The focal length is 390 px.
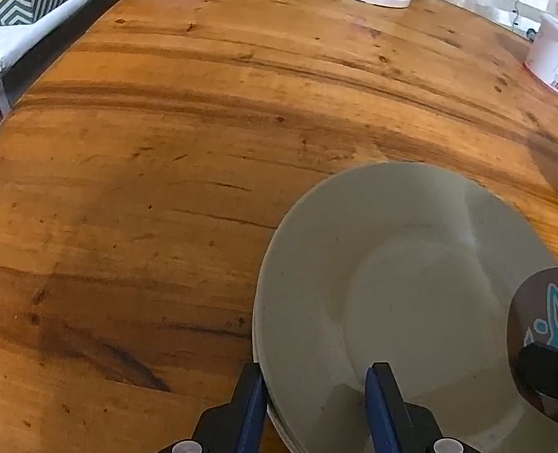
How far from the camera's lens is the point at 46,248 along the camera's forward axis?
6.68 inches

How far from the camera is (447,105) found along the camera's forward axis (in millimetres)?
308

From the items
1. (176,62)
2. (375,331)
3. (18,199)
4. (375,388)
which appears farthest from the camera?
(176,62)

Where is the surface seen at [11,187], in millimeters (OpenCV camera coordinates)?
(-155, -27, 188)

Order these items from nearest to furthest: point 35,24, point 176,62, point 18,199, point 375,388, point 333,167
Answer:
point 375,388 → point 18,199 → point 333,167 → point 176,62 → point 35,24

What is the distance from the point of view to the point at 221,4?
35.9 cm

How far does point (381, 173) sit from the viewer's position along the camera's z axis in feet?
0.529

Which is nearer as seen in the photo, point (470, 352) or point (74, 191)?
point (470, 352)

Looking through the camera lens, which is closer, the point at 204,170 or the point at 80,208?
the point at 80,208

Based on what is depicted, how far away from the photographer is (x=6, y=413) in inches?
4.77

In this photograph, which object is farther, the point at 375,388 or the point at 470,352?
the point at 470,352

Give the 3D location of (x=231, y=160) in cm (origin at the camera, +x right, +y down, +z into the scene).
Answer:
(-2.7, -3.7, 22.0)

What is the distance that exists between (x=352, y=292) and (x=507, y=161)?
0.732 feet

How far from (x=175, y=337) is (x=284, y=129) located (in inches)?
5.77

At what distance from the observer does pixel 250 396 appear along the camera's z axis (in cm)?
9.6

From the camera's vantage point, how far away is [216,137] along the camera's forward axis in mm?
230

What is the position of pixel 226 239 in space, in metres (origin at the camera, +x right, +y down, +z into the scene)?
(-0.025, 0.006, 0.188)

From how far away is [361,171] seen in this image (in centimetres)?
15.8

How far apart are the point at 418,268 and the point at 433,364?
40mm

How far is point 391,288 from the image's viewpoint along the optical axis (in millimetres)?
146

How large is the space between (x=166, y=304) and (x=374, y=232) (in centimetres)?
9.3

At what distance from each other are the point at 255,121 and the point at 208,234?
0.302ft

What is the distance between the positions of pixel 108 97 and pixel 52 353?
6.88 inches
